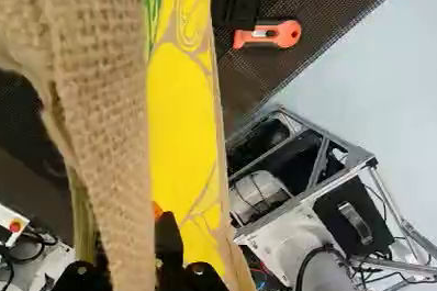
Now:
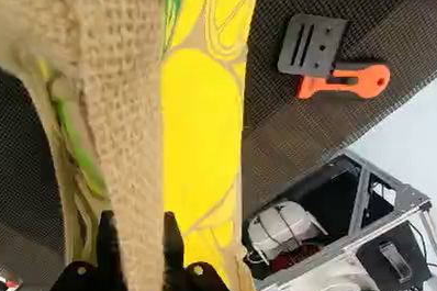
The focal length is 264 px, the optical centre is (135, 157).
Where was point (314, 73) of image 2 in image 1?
[242, 26]
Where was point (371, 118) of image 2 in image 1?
[295, 67]
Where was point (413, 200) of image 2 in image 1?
[360, 157]
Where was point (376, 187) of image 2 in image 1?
[333, 152]
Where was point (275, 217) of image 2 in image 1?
[249, 184]
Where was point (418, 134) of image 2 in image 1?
[395, 122]
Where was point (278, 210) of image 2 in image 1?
[251, 177]
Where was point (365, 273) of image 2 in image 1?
[323, 227]
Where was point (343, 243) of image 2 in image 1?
[300, 197]
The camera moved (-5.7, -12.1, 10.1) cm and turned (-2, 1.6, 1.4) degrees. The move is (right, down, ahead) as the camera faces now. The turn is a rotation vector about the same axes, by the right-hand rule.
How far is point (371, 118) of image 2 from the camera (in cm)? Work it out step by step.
Match in image 1: (295, 67)
Lens distortion: too large to triangulate
Depth: about 33.2 cm
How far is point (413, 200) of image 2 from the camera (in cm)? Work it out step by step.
Match in image 1: (360, 157)
Lens distortion: too large to triangulate
Depth: about 52.1 cm
